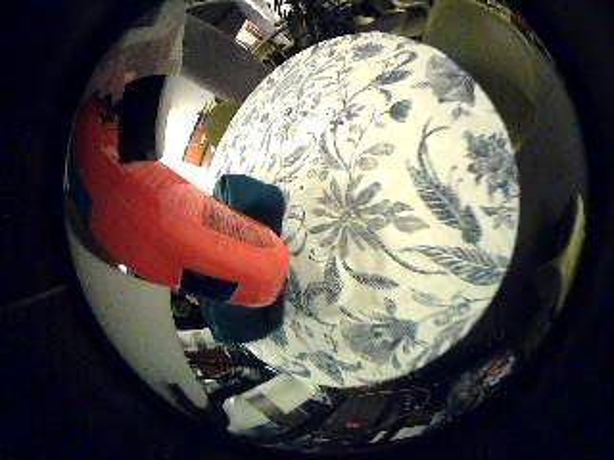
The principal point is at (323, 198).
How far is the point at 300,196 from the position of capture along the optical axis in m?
0.214

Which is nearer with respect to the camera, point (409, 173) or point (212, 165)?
point (409, 173)

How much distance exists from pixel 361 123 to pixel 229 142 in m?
0.543

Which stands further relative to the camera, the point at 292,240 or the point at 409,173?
the point at 292,240

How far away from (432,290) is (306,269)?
15.2 centimetres

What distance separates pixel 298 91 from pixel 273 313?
0.446 m

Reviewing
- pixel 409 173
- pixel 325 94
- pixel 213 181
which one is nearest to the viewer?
pixel 409 173

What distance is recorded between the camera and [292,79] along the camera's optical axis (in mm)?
335

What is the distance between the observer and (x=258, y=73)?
1171 millimetres

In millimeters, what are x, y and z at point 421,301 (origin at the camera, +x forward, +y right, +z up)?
(102, 93, -107)

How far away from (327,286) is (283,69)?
2.066ft

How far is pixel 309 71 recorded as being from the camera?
298mm

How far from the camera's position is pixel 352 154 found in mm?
182

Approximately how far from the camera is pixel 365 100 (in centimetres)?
18.9

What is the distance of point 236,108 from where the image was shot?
3.577ft

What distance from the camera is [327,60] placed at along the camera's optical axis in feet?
0.898

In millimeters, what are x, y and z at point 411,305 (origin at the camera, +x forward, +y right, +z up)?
(105, 85, -113)

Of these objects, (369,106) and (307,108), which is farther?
(307,108)

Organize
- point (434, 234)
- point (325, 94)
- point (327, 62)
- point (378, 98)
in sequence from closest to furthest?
point (434, 234) → point (378, 98) → point (325, 94) → point (327, 62)

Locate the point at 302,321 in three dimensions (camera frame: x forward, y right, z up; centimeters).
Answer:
(16.3, -3.4, -18.6)

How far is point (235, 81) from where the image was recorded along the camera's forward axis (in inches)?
41.81

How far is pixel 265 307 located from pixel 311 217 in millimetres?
156

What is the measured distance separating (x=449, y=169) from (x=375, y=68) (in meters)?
0.211
